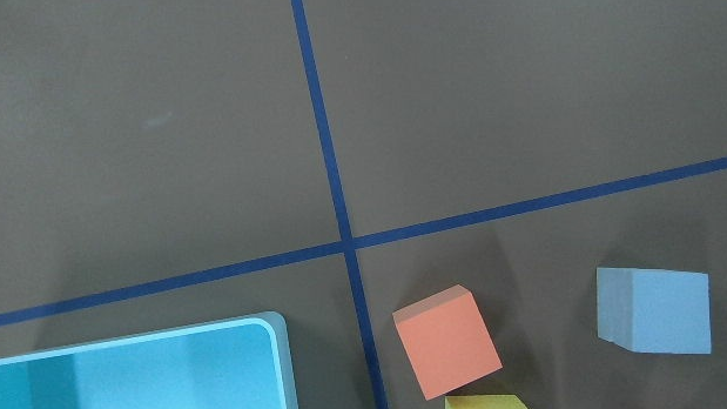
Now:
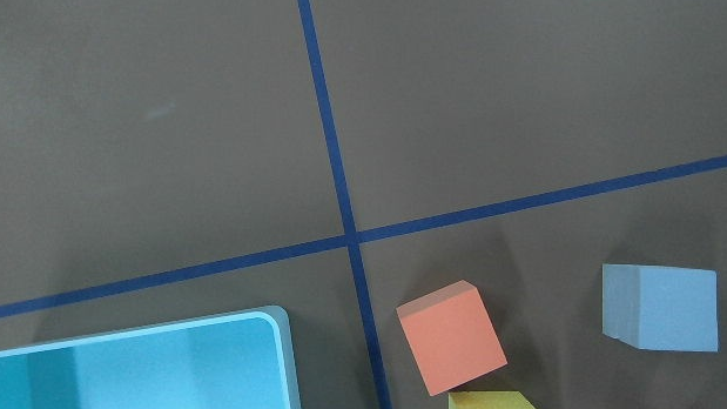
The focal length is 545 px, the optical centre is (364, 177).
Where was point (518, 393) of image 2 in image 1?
[514, 396]
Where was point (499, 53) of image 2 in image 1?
[492, 60]
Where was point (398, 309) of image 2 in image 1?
[394, 314]
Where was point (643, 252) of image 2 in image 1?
[636, 255]
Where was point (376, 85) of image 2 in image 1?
[371, 92]
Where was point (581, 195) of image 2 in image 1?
[575, 200]
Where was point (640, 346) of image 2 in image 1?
[634, 348]
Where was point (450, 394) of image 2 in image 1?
[446, 398]
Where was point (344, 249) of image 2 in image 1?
[341, 255]
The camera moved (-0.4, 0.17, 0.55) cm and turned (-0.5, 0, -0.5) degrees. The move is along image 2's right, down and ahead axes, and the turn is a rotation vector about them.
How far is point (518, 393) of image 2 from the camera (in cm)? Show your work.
Same point in image 1: (514, 396)
Lens distortion: small
With the camera's turn undone = (514, 396) rotated by (0.5, 0, 0.5) degrees = (512, 392)
Disparity in x = 512 − 518 = -6 px, too small to triangulate
Estimated depth ≈ 44.9 cm
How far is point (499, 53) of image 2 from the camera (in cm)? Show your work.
Same point in image 1: (492, 60)
Lens distortion: small
With the camera's turn undone = (492, 60) rotated by (0.5, 0, 0.5) degrees = (493, 56)
Disparity in x = 493 − 499 = -6 px, too small to triangulate
Estimated depth ≈ 48.1 cm
